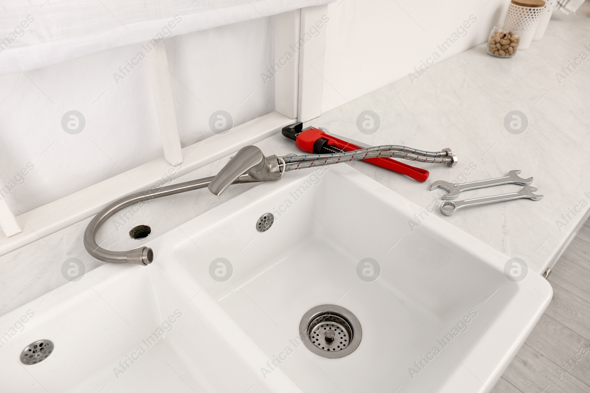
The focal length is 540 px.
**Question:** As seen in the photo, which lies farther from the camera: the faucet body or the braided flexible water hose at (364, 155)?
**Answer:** The braided flexible water hose lies farther out.

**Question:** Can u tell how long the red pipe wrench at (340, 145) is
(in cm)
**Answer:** It comes to about 30.9 cm.

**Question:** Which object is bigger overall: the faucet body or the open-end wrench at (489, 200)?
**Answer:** The bigger one is the faucet body.

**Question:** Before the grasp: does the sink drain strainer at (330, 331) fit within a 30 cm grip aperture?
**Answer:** Yes

